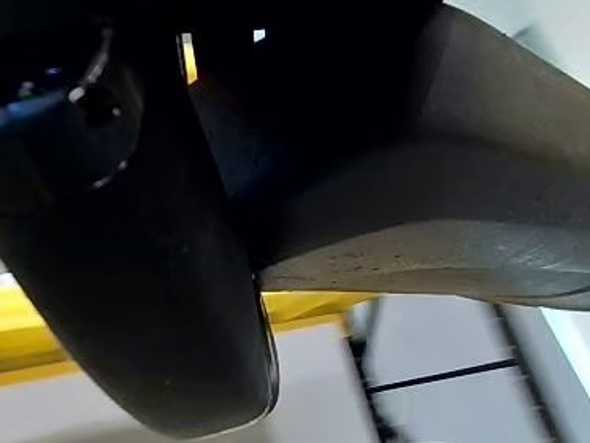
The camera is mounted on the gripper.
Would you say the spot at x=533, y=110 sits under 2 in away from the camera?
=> no
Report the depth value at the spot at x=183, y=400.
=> about 3.2 in
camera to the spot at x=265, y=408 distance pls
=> about 3.7 in
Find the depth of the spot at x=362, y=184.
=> about 3.1 in
